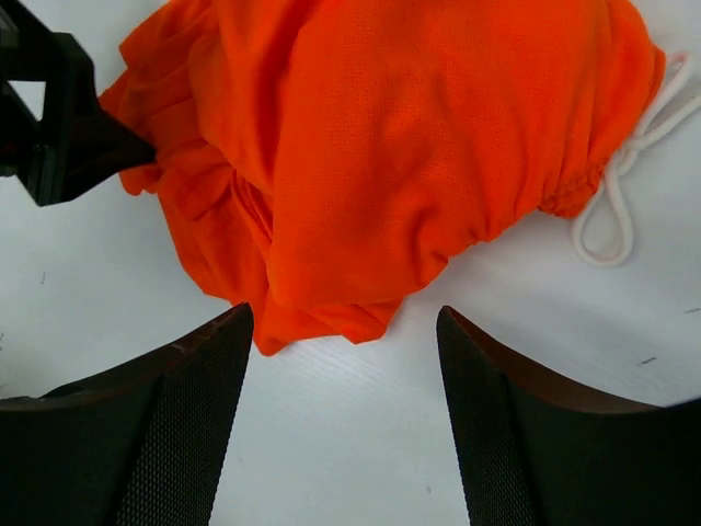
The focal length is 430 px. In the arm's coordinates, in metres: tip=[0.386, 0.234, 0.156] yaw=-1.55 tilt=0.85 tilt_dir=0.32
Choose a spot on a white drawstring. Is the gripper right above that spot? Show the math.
White drawstring: pixel (641, 139)
Where the gripper would land: (399, 286)
Offset right in the image ≈ 0.124 m
Offset up in the image ≈ 0.080 m
Image right, in the arm's axes = (cos(yaw), sin(yaw)) = (cos(-1.55), sin(-1.55)) = (0.021, -1.000)
Image up, in the arm's axes = (-sin(yaw), cos(yaw)) = (1.000, 0.021)
Move = offset right × image right + offset up × image up = 0.124 × (0.021, -1.000) + 0.080 × (1.000, 0.021) = (0.083, -0.122) m
New position = tip + move = (0.386, 0.234) + (0.083, -0.122) = (0.469, 0.112) m
Distance to move = √(0.083² + (-0.122)²) = 0.148 m
Lined up (within 0.02 m)? 0.148 ≥ 0.02, so no
